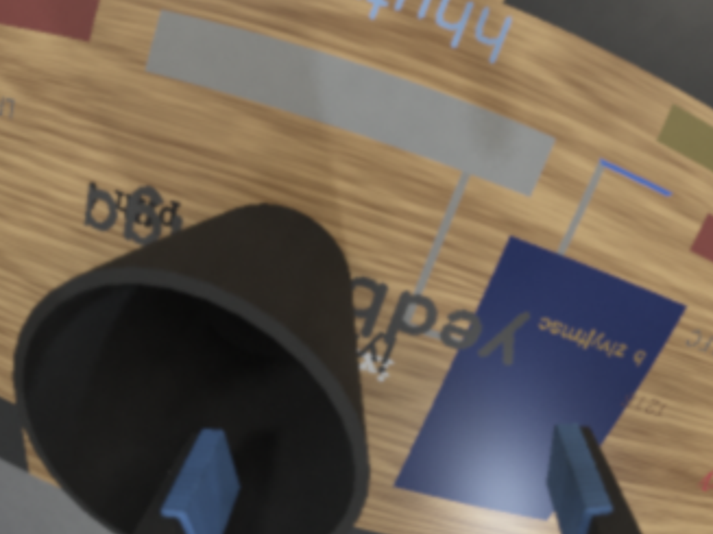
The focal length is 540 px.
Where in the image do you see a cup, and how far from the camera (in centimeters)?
(208, 369), 17.4 centimeters

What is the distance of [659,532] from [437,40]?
24.6 centimetres

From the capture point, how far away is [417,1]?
14.4 cm

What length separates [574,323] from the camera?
17.7 centimetres

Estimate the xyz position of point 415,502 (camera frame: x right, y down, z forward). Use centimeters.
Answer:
(2.4, 10.2, 21.6)

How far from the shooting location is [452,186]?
0.538 feet

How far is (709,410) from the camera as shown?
18.5 centimetres

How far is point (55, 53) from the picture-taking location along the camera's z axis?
0.522 ft

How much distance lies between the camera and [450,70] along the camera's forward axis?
0.495ft

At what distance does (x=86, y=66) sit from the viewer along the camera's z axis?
16.0 centimetres

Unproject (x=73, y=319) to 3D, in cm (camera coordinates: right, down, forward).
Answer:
(-6.6, 1.1, 11.3)

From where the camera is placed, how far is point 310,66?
0.155 meters
